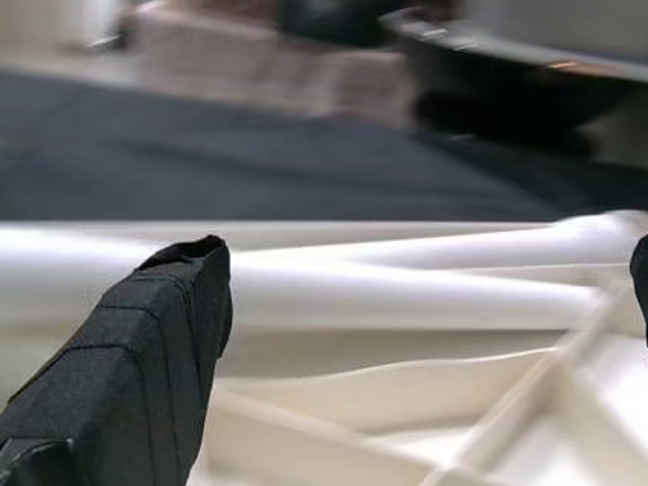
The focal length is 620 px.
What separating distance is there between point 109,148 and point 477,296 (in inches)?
12.58

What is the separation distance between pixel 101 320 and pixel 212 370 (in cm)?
2.8

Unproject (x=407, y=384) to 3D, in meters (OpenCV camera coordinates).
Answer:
(0.031, 0.052, 0.230)

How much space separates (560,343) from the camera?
0.27m

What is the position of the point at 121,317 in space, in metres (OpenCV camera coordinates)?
(-0.024, 0.009, 0.075)

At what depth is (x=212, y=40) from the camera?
97.2 centimetres

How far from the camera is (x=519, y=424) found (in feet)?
0.78

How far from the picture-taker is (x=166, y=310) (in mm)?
79

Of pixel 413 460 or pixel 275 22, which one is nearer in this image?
pixel 413 460

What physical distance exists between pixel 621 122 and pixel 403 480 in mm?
703

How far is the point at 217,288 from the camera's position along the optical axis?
10.0 centimetres

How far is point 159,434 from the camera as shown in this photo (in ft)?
0.26

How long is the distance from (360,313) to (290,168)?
232 mm

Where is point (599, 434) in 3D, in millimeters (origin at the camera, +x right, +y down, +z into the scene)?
(106, 74, 231)

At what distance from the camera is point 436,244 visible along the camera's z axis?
0.983 feet

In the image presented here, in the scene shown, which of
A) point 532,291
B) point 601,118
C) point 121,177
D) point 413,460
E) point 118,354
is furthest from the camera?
point 601,118

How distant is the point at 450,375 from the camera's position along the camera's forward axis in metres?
0.23

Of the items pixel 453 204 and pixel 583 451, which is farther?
pixel 453 204

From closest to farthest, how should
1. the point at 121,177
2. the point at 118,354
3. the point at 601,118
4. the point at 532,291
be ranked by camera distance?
the point at 118,354, the point at 532,291, the point at 121,177, the point at 601,118

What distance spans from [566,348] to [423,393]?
0.240 ft

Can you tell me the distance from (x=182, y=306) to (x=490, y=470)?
0.17 m

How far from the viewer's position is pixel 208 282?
0.10 metres

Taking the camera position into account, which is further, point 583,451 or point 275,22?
point 275,22
